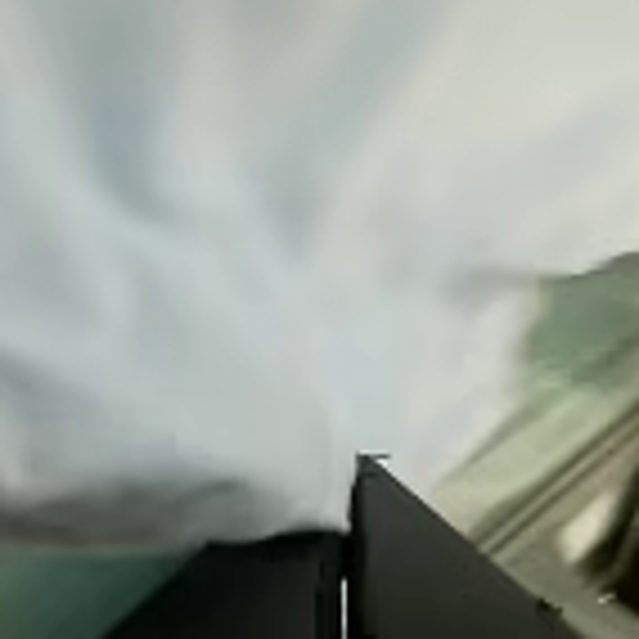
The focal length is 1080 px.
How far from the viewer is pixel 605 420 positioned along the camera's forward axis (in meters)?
0.559

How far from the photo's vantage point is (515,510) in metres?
0.504

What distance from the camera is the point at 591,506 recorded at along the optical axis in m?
0.620

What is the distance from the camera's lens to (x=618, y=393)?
556 millimetres

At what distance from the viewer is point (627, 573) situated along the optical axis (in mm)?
794

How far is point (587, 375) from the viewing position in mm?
502

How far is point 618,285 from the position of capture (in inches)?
18.85

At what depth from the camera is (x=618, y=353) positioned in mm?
524

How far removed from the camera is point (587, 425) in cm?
53.9
